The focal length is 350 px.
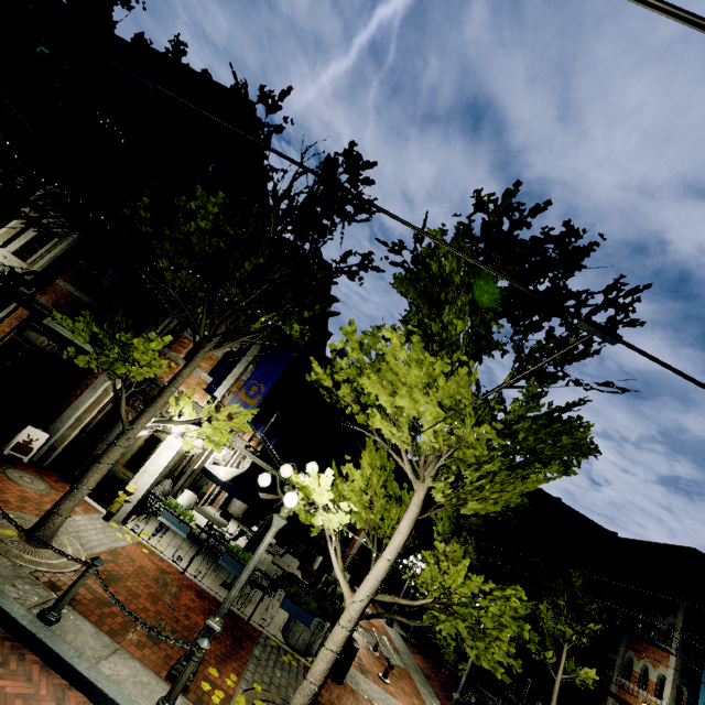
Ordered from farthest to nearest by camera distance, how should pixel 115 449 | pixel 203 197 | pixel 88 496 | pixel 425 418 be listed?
1. pixel 88 496
2. pixel 115 449
3. pixel 203 197
4. pixel 425 418

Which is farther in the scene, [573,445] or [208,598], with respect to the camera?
[208,598]

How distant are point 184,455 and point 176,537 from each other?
7.94 ft

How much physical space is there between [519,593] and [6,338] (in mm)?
14834

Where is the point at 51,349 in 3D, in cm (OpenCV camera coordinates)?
(-933, -9, 1091)

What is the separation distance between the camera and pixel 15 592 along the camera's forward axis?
4.94 m

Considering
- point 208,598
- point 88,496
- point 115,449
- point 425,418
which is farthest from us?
point 88,496

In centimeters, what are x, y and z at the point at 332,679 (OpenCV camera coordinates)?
(-48, 773, 834)

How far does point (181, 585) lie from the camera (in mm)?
8234

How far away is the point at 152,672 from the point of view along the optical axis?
5.14 metres

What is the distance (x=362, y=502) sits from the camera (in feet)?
22.1

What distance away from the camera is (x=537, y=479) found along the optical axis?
5969 mm

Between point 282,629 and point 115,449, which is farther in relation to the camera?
point 282,629

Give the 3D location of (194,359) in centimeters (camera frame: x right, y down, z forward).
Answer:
(-355, 16, 791)

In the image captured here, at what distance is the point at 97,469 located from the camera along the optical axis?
6762 millimetres

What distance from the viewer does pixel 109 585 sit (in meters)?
6.51

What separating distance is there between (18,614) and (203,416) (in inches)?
179

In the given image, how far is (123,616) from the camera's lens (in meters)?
5.96

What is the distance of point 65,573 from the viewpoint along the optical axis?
6043 millimetres

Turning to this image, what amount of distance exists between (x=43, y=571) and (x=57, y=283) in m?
9.43

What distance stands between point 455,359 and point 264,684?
703 cm

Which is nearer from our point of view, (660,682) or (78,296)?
(78,296)

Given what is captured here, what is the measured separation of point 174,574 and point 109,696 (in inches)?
179
